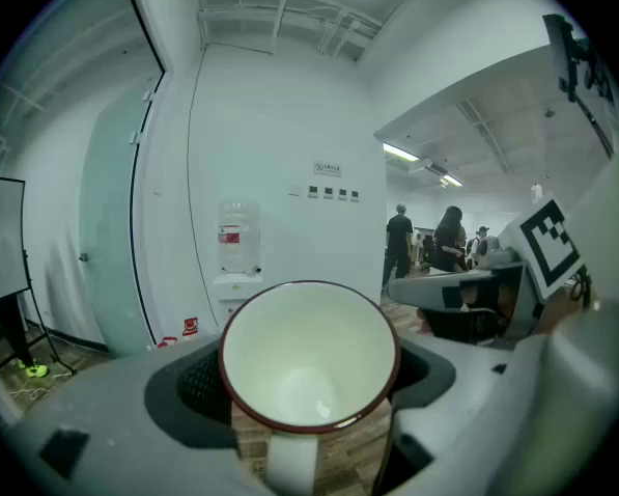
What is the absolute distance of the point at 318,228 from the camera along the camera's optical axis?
4.275 feet

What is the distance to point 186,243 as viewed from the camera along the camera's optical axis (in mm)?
960

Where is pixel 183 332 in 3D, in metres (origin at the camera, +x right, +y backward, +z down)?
(-0.936, -0.876, 0.620)

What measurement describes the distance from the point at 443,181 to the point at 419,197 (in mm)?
927

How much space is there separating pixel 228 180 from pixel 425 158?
4.60m

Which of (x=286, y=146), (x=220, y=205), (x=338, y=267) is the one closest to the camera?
(x=220, y=205)

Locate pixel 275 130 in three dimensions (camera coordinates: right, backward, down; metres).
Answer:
(-0.272, -1.083, -0.952)

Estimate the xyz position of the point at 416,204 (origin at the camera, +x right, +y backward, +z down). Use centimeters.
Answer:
(344.0, -442.2, -141.0)

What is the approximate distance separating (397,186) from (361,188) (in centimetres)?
353.8

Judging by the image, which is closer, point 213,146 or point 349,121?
point 213,146

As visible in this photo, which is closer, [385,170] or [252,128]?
[252,128]

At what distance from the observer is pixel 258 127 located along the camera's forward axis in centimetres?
103.6

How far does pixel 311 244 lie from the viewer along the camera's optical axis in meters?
1.30

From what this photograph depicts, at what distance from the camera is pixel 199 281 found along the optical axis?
3.337 ft

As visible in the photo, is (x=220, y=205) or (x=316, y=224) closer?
(x=220, y=205)

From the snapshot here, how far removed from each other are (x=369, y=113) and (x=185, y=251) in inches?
86.21

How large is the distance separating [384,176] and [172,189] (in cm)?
189.4

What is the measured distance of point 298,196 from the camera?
1214 millimetres

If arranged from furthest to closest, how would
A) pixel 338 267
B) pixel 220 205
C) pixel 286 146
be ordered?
pixel 338 267 > pixel 286 146 > pixel 220 205

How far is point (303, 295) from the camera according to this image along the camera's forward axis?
94 millimetres

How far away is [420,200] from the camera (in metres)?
4.47

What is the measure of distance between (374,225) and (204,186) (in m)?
1.52

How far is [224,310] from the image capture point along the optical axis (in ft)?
2.81
